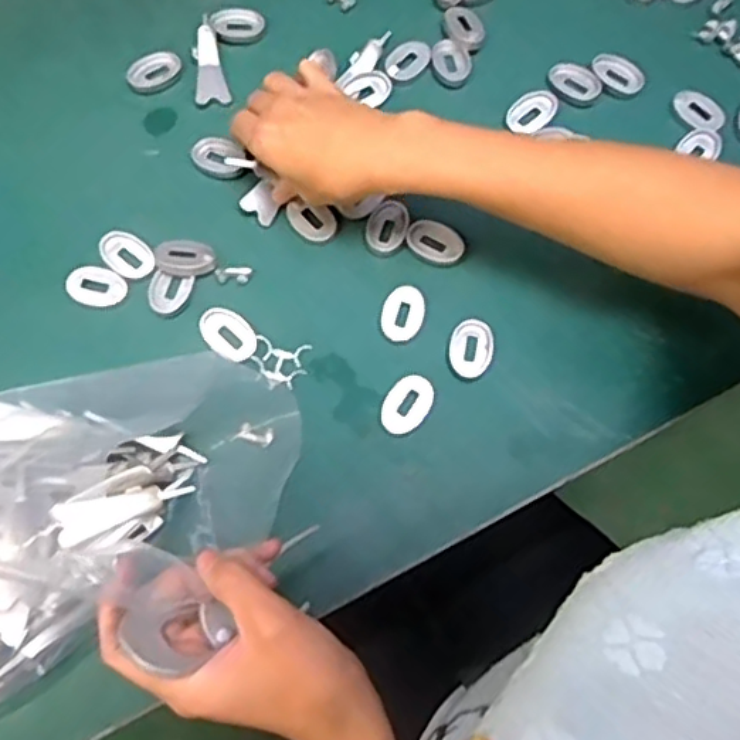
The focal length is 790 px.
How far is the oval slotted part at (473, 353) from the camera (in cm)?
49.1
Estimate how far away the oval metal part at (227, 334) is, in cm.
49.1
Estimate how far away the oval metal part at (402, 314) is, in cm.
49.9
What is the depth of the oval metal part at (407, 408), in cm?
48.0
